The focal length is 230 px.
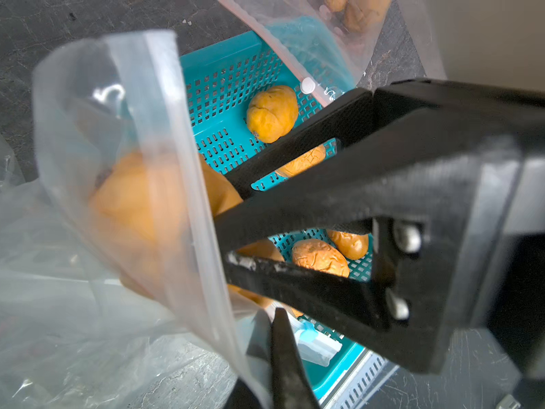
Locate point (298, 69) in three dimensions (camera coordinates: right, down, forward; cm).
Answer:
(2.9, -14.2, 24.9)

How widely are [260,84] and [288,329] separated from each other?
1.013 feet

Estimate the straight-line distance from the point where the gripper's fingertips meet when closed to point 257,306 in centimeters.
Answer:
1.6

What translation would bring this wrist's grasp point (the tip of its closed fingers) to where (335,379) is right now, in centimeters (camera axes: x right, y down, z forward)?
(7.0, 13.4, 16.3)

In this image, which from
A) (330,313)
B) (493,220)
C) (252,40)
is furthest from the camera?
(252,40)

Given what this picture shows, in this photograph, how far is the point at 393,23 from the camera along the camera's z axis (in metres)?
0.49

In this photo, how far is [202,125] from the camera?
1.022ft

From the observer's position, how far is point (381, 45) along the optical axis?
471mm

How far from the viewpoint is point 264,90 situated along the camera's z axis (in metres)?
0.34

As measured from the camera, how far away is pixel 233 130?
0.33 metres

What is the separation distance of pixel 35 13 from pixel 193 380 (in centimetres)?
44.9

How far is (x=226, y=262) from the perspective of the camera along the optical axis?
76 millimetres

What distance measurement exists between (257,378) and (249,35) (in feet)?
0.90

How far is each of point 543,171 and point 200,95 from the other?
0.901 feet

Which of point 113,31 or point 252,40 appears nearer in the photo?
point 252,40

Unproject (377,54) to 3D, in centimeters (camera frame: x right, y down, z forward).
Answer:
(22.1, -29.4, 46.6)

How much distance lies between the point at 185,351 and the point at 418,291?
0.33 meters

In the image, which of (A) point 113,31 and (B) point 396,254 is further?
(A) point 113,31

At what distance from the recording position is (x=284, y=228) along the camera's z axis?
0.206 ft

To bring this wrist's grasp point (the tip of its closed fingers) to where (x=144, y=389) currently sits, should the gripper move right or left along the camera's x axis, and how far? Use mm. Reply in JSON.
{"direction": "left", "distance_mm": 154}

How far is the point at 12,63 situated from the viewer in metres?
0.24

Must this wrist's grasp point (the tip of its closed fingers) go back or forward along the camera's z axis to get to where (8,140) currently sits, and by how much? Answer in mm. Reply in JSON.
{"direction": "forward", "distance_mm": 142}

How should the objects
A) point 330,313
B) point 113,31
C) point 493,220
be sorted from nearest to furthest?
point 493,220 < point 330,313 < point 113,31

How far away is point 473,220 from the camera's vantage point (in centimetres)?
4.6

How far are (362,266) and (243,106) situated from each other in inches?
11.46

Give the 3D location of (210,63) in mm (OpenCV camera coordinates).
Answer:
(-61, -131, 221)

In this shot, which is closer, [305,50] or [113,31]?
[305,50]
